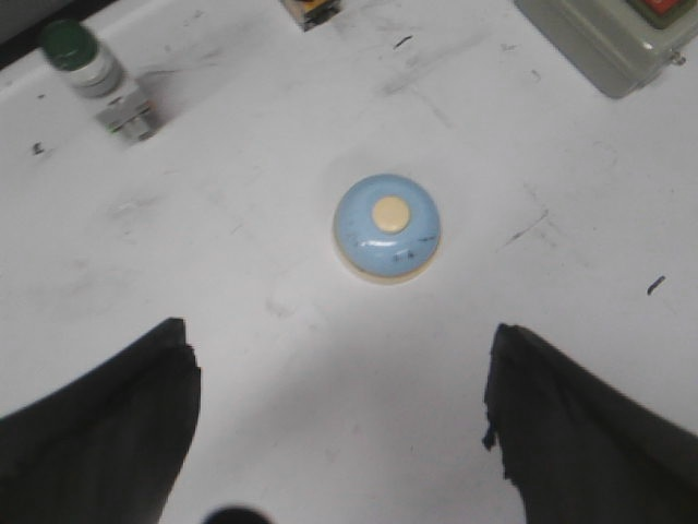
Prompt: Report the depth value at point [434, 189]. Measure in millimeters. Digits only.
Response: 324

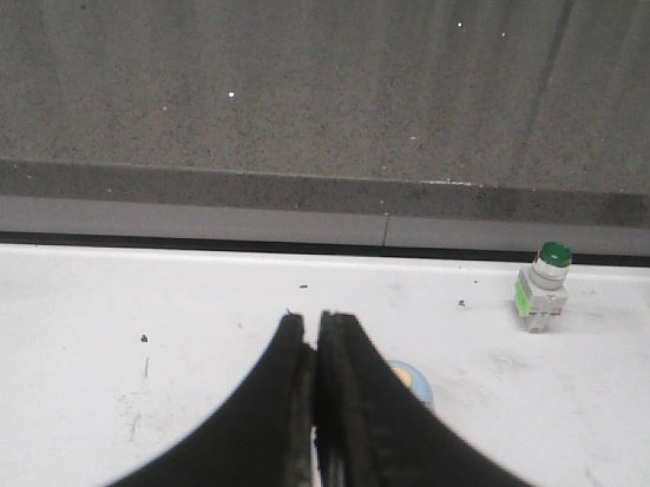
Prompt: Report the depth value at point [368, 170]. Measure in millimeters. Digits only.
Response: 519

